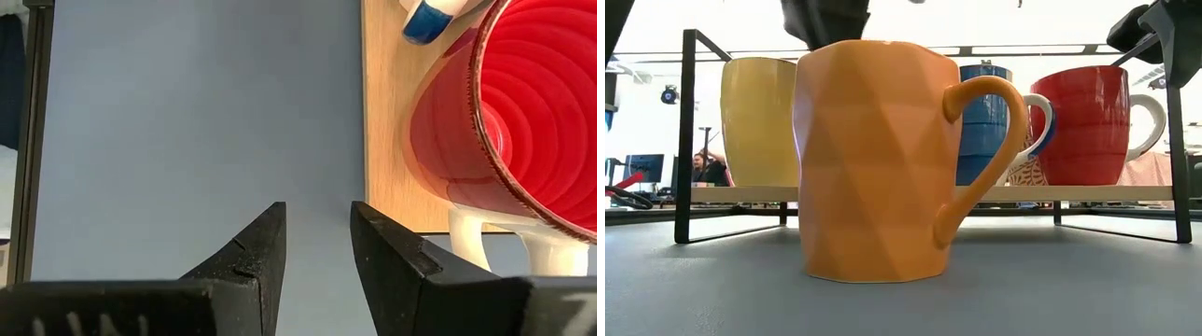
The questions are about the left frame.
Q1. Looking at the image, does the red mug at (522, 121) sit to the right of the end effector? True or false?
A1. True

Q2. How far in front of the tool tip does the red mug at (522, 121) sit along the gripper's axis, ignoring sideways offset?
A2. ~0.050 m

